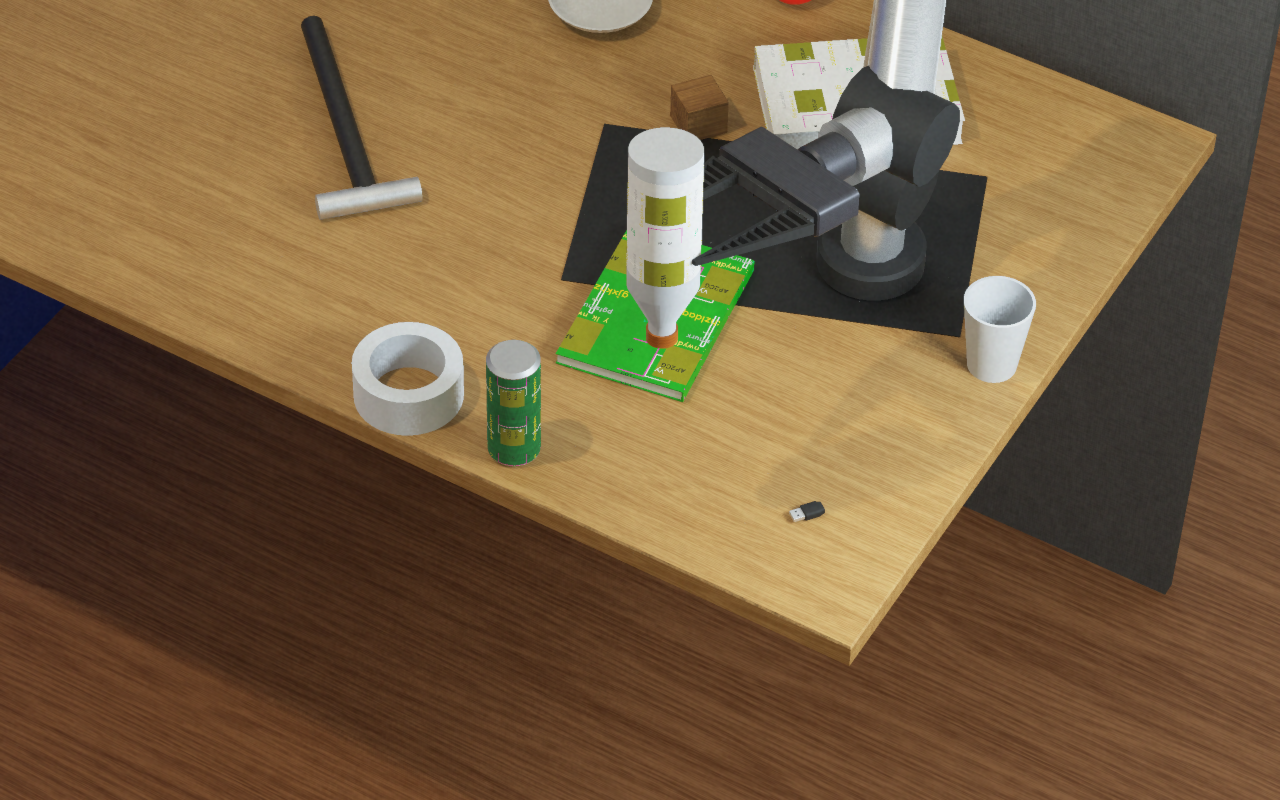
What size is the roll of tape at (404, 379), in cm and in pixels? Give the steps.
True size ≈ 10.9 cm
Edge pixels: (353, 379), (463, 379)
Size in pixels = 463 − 353 = 110 px
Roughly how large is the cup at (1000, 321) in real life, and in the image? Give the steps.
True size ≈ 10.6 cm
Edge pixels: (1000, 276), (1000, 381)
Size in pixels = 381 − 276 = 105 px
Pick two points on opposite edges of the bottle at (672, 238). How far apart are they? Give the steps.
True size ≈ 6.6 cm
Edge pixels: (627, 237), (700, 239)
Size in pixels = √((700 − 627)² + (239 − 237)²) = 73 px
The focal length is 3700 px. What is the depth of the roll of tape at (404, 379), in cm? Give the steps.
Depth = focal length × true size ÷ size in pixels = 3700 × 10.9 ÷ 110 = 366.6 cm
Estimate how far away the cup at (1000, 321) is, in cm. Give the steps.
Depth = focal length × true size ÷ size in pixels = 3700 × 10.6 ÷ 105 = 373.5 cm
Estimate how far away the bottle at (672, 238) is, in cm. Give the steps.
Depth = focal length × true size ÷ size in pixels = 3700 × 6.6 ÷ 73 = 334.5 cm
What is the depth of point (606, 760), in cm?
451.9
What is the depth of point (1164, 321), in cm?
439.3
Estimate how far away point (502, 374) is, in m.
3.57
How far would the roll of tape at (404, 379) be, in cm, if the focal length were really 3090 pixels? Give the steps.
Depth = focal length × true size ÷ size in pixels = 3090 × 10.9 ÷ 110 = 306.2 cm
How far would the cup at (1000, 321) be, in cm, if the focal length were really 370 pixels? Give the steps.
Depth = focal length × true size ÷ size in pixels = 370 × 10.6 ÷ 105 = 37.4 cm
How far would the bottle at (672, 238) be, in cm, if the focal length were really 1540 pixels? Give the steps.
Depth = focal length × true size ÷ size in pixels = 1540 × 6.6 ÷ 73 = 139.2 cm
